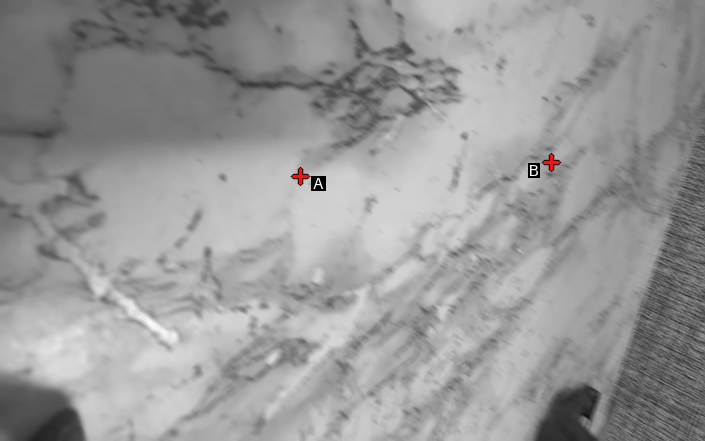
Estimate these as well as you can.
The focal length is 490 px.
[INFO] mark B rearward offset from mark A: 5.2 inches
